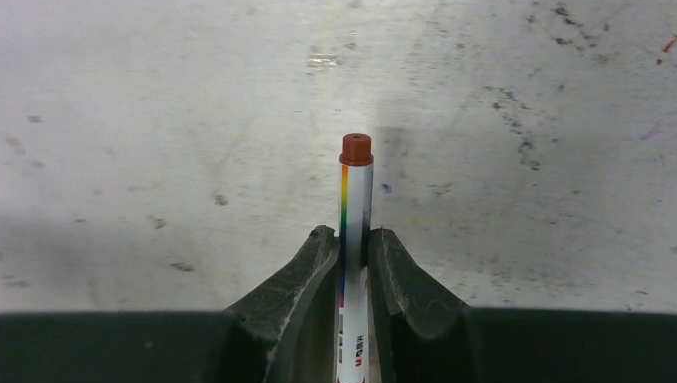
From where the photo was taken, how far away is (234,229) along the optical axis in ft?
0.620

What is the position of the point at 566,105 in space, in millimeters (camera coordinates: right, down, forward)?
(72, -27, 131)

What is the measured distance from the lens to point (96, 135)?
19.1 cm

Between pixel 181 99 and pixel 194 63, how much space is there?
0.016 metres

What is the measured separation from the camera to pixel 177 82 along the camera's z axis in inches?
6.66

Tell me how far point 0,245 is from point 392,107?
22.6 centimetres

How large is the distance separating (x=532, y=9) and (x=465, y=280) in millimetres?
98

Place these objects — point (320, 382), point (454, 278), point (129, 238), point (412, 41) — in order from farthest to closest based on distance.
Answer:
point (129, 238)
point (454, 278)
point (412, 41)
point (320, 382)

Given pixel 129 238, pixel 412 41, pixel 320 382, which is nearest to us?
pixel 320 382

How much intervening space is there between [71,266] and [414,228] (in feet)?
0.591

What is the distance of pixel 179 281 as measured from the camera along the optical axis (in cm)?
21.1

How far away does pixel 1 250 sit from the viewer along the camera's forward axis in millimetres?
242

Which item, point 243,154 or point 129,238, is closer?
point 243,154

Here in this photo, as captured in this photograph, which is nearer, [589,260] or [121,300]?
[589,260]

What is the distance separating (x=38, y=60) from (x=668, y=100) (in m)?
0.233

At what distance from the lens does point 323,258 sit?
108mm

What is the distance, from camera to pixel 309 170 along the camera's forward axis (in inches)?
6.58

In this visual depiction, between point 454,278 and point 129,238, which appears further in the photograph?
point 129,238

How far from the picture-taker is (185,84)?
16.8 cm

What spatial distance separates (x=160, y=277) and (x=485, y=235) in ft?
0.500

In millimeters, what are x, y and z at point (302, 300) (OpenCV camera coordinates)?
(-7, 20, 81)

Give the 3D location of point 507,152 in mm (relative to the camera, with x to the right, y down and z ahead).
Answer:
(57, -13, 142)

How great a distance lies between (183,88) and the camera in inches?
6.67
